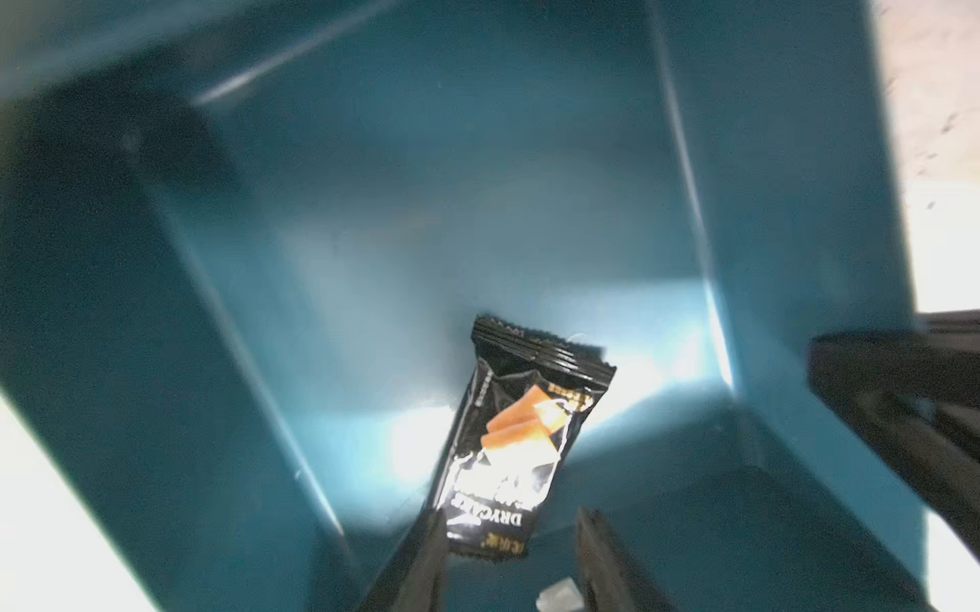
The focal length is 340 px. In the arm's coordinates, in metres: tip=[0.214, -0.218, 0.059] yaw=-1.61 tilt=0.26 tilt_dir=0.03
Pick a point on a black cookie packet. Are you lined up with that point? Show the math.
Black cookie packet: at (539, 383)
Spot straight below the gripper: (501, 435)
Offset right in the picture ≈ 0.014 m
Offset up in the picture ≈ 0.020 m
Picture right, in the arm's axes = (cos(yaw), sin(yaw)) = (cos(-1.61), sin(-1.61)) = (-0.039, -0.999)
Picture up, in the arm's axes = (-sin(yaw), cos(yaw)) = (0.999, -0.039)
Move = offset right × picture right + offset up × picture up = 0.014 × (-0.039, -0.999) + 0.020 × (0.999, -0.039) = (0.019, -0.015) m
Target = tip + move = (0.214, -0.218) + (0.019, -0.015) = (0.233, -0.233) m
Length of the move = √(0.019² + (-0.015)²) = 0.024 m
Lined up (within 0.02 m)? 0.024 ≥ 0.02, so no
